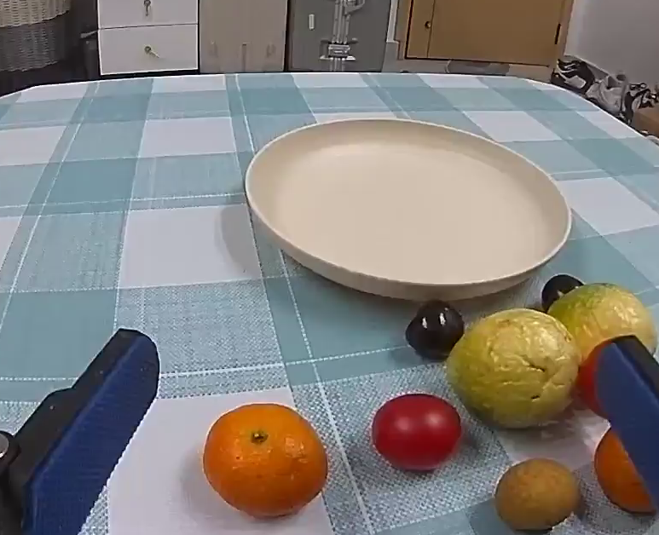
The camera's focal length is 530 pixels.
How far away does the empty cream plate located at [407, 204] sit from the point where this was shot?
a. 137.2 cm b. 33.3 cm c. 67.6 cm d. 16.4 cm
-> b.
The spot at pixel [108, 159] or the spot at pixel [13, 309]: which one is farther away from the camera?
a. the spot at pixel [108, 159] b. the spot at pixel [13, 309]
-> a.
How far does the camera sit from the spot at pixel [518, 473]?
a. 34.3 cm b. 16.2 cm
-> b.
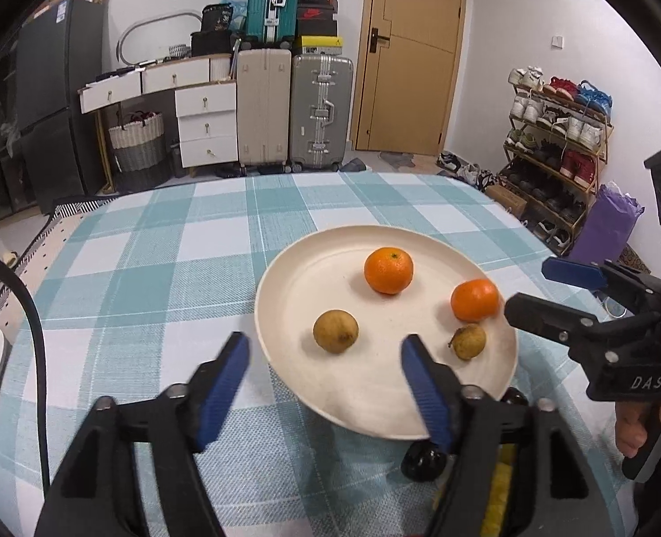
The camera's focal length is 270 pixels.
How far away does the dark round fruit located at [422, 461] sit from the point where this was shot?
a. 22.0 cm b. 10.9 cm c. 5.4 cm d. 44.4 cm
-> b.
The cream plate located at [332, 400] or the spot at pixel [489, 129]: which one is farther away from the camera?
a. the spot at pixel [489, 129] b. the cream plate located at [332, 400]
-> a.
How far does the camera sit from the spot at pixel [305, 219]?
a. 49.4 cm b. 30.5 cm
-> b.
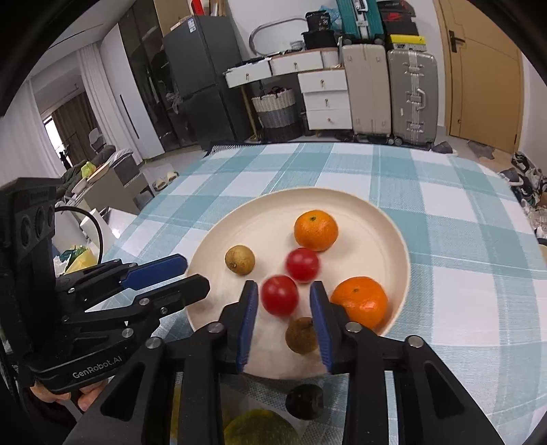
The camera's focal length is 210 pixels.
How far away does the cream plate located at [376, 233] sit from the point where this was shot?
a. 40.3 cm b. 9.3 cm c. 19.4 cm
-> c.
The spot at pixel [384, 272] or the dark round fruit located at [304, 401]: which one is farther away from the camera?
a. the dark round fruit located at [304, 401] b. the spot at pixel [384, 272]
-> b.
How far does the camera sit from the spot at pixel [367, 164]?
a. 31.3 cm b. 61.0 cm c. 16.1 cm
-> a.
